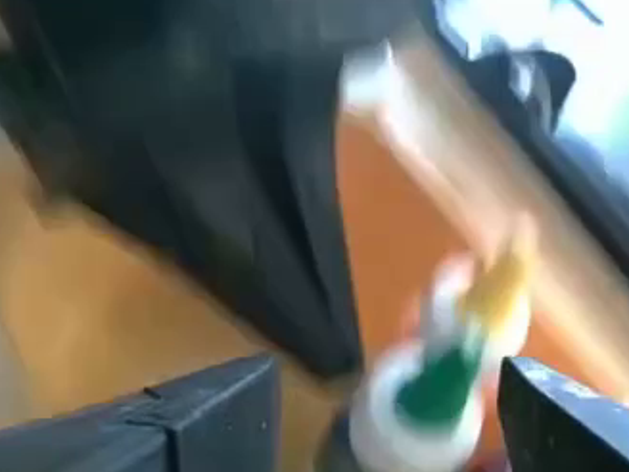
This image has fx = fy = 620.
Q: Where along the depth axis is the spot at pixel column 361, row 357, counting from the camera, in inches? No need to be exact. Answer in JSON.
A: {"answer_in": 6}
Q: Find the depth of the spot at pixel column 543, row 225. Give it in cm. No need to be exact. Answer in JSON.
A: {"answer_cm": 34}
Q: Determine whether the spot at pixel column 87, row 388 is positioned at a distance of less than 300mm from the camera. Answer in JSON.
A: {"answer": true}
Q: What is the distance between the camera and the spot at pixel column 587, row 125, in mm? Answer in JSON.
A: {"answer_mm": 2108}
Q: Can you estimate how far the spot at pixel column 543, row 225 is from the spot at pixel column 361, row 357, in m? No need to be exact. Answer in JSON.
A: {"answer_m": 0.24}
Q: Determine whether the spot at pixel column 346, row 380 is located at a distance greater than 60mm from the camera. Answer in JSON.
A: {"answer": true}
